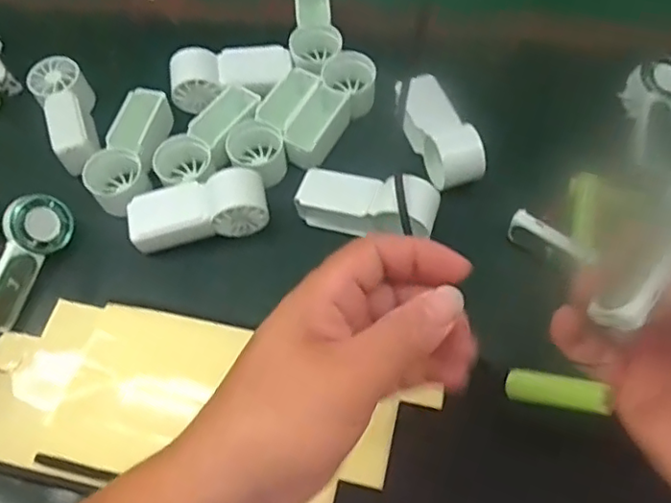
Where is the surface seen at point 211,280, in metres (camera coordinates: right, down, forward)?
(-0.090, 0.021, 0.443)

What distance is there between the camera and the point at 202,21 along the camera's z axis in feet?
1.71

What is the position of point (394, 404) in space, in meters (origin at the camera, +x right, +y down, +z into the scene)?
(0.034, 0.089, 0.354)

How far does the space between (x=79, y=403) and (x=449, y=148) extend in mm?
282

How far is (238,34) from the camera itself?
53.2 cm

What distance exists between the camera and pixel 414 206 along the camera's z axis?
382 mm

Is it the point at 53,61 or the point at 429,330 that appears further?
the point at 53,61

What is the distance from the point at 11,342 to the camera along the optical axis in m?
0.39

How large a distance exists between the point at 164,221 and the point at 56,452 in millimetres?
157

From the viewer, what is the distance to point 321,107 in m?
0.46

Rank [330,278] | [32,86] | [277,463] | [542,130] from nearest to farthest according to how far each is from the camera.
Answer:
[277,463], [330,278], [32,86], [542,130]

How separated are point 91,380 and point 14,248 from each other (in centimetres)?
10.5

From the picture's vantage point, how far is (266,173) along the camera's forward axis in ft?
1.41

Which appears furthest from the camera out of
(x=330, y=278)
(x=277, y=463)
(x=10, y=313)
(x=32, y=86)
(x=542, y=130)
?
(x=542, y=130)

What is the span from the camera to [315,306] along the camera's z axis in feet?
0.81

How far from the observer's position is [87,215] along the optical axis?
16.77 inches

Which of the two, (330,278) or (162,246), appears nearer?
(330,278)

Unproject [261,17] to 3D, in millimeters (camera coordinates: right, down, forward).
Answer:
(-67, -213, 556)

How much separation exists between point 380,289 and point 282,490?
9.7 cm

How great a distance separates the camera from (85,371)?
14.75 inches

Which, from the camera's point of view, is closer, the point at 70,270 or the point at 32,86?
the point at 70,270

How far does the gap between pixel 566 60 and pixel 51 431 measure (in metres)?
0.48

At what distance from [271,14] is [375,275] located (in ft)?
1.27
